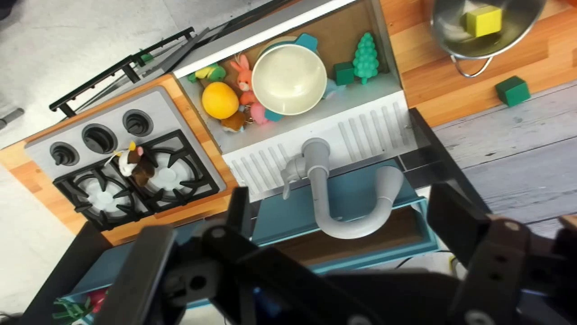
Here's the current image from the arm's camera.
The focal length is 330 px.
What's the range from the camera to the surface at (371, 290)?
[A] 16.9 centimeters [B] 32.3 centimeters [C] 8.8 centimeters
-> C
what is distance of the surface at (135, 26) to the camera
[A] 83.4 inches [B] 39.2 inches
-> B
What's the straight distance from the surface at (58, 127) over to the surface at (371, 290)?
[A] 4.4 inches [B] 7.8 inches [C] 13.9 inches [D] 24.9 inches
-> D
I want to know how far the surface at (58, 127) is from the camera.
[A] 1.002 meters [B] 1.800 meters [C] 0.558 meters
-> C
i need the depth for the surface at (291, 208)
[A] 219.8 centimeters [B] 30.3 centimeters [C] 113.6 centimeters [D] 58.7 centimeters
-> D
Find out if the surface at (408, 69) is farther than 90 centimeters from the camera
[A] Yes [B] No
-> B
